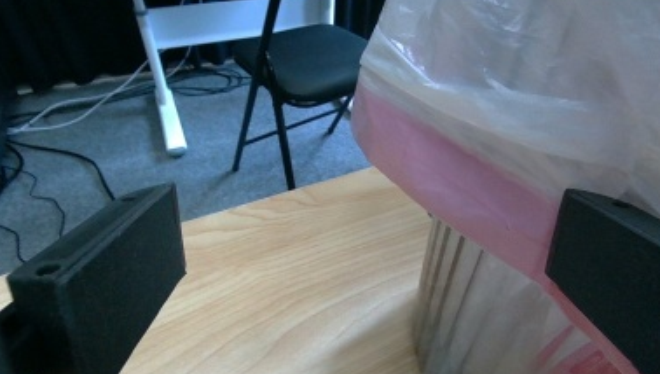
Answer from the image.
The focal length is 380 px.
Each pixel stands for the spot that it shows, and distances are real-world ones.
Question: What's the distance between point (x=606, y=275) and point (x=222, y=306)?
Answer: 230 millimeters

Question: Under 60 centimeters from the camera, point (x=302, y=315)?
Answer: Yes

